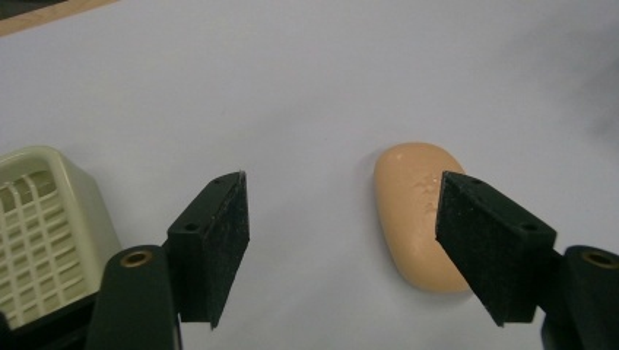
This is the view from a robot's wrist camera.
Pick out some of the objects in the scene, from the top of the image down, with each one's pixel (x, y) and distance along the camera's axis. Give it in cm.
1. orange oval object: [408, 175]; 18.5 cm
2. pale green plastic basket: [57, 236]; 16.8 cm

